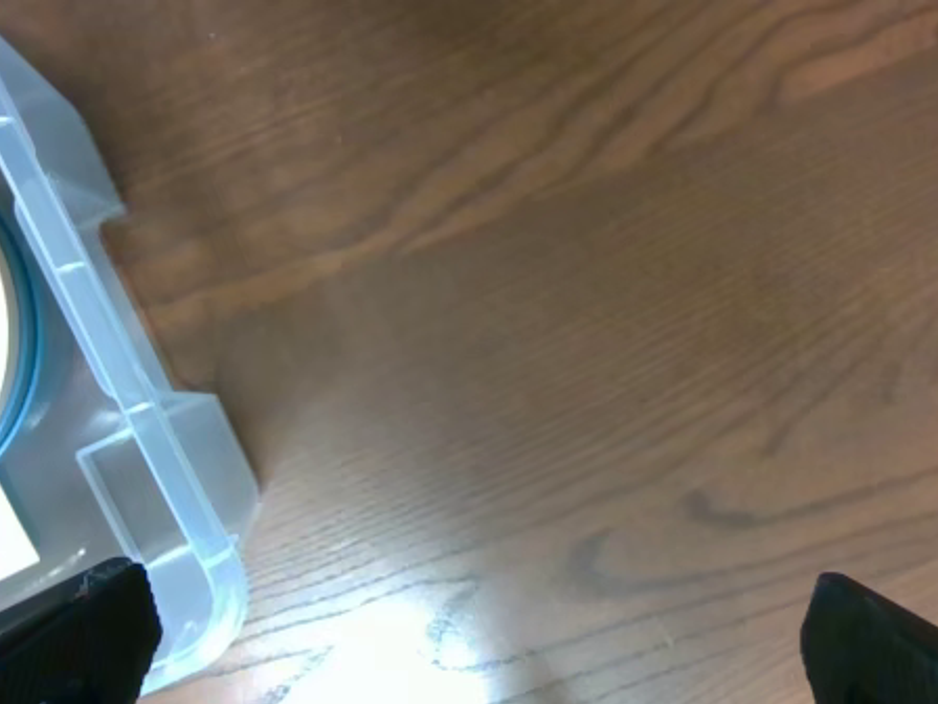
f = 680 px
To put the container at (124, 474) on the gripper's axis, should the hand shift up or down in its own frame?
Down.
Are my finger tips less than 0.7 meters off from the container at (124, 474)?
Yep.
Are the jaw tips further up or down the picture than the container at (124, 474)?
Down.
